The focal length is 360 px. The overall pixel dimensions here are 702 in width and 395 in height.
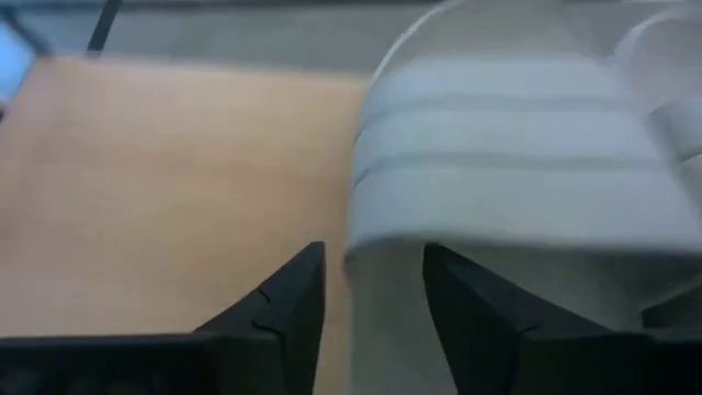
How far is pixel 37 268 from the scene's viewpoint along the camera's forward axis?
0.159 meters

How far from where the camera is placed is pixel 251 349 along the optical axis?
4.3cm

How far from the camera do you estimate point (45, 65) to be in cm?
20.1

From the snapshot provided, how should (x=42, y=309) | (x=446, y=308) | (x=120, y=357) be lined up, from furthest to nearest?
(x=42, y=309)
(x=446, y=308)
(x=120, y=357)

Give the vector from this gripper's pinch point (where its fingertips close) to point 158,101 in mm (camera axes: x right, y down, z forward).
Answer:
(-113, -70, 82)

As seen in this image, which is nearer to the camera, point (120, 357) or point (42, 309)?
point (120, 357)

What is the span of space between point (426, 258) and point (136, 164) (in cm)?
15.2

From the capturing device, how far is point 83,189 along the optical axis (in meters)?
0.172

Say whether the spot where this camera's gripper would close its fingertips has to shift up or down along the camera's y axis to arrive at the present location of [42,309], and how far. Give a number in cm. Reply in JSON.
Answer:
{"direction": "down", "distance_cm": 3.1}

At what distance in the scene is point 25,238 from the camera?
0.163 metres

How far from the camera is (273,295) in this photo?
0.070 metres

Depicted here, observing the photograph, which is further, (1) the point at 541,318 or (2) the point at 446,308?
(2) the point at 446,308

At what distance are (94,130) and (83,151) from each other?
0.043 ft

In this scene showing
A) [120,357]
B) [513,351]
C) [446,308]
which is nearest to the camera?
[120,357]

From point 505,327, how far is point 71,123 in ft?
0.726

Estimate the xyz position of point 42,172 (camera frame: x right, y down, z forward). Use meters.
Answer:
(-0.152, -0.012, 0.175)

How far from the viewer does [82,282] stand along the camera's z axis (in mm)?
159

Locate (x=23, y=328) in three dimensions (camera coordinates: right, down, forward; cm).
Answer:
(-14.1, 5.7, 15.3)

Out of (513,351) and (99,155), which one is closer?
(513,351)

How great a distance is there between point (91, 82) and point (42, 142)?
0.041 metres

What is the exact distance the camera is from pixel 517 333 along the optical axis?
0.199 ft

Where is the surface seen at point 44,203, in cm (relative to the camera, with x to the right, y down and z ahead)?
(-14.6, 0.3, 16.9)

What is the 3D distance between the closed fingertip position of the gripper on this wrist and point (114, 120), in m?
0.166

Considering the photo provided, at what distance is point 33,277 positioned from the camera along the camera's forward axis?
6.23 inches

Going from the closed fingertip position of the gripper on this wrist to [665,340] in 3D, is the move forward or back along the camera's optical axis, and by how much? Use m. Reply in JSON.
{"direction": "back", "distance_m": 0.072}

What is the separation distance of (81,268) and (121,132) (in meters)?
0.070

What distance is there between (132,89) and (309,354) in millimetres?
185
